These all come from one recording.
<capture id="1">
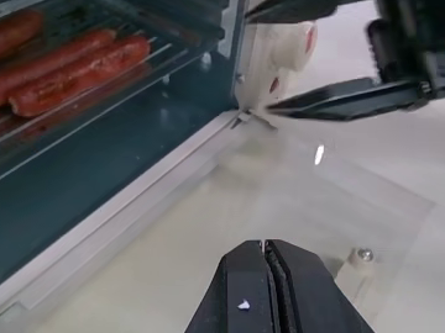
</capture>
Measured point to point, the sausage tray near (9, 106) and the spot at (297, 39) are 18.6 centimetres apart.
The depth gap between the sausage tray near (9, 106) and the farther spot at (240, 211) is 5.3 centimetres.
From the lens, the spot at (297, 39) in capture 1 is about 33.5 centimetres away.
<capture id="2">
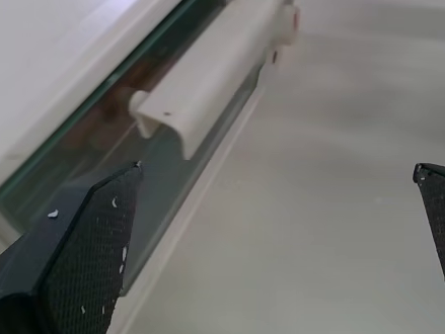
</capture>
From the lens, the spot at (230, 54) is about 18.4 centimetres away.
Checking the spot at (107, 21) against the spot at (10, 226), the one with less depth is the spot at (10, 226).
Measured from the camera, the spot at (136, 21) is 17.2 centimetres away.
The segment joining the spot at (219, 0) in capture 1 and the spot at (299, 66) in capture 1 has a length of 7.3 centimetres.
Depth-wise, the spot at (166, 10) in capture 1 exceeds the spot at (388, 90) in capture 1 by 7.8 centimetres.
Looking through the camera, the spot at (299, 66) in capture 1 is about 35.5 centimetres away.
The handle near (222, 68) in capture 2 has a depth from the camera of 17.9 centimetres.
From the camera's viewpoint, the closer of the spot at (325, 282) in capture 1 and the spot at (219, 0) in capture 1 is the spot at (325, 282) in capture 1.
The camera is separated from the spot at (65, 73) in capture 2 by 14.8 centimetres.
